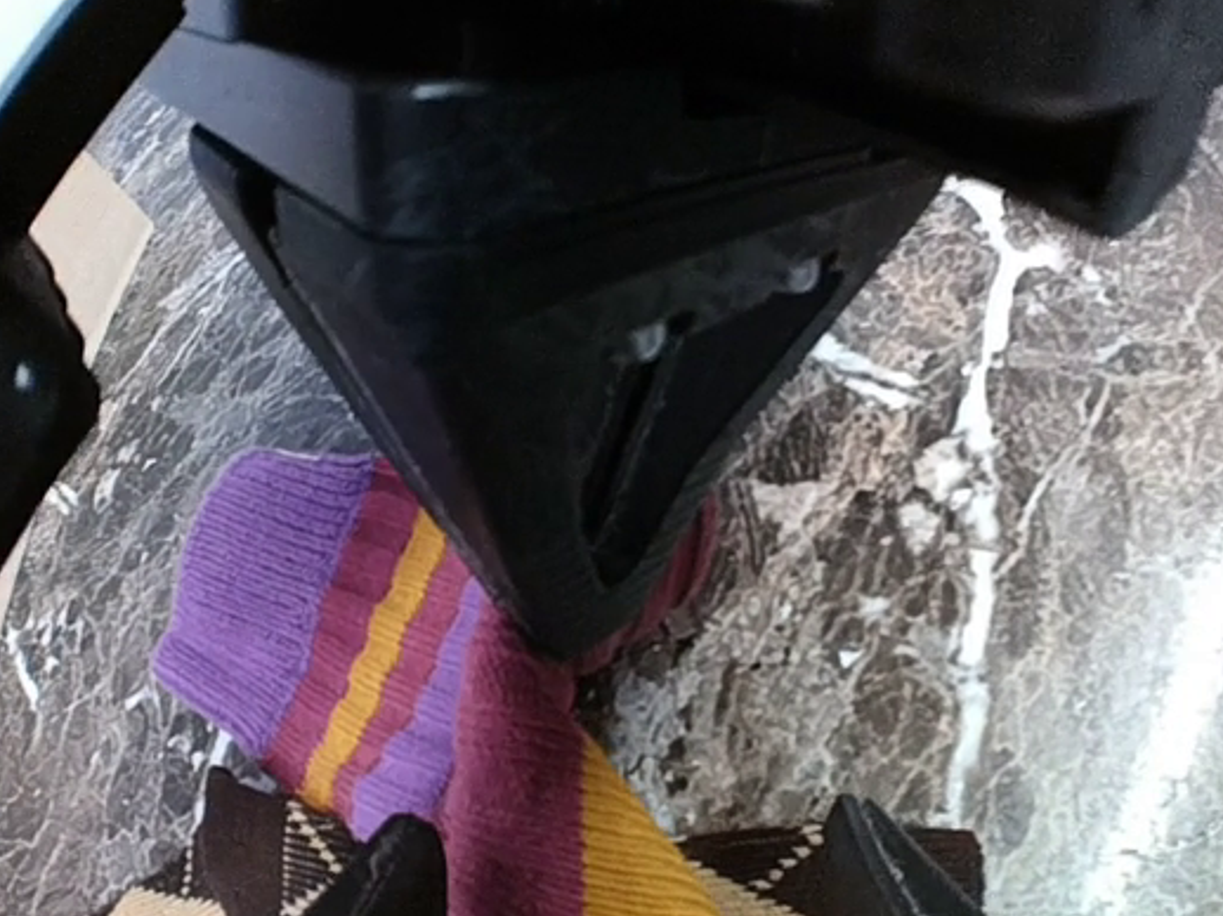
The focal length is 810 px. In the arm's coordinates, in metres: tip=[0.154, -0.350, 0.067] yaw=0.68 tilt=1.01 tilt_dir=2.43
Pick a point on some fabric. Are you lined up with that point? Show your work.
Fabric: pixel (763, 877)
Where the gripper would land if lowered vertically: (637, 842)
Offset right in the image ≈ 0.010 m
Offset up in the image ≈ -0.005 m
Image right, in the arm's axes = (cos(yaw), sin(yaw)) = (cos(0.68), sin(0.68)) = (0.778, 0.629)
Image up, in the arm's axes = (-sin(yaw), cos(yaw)) = (-0.629, 0.778)
Move = offset right × image right + offset up × image up = 0.010 × (0.778, 0.629) + (-0.005) × (-0.629, 0.778) = (0.011, 0.002) m
Target = tip + move = (0.154, -0.350) + (0.011, 0.002) = (0.165, -0.348) m
Length of the move = √(0.011² + 0.002²) = 0.011 m
Lined up (within 0.02 m)? 0.011 < 0.02, so yes
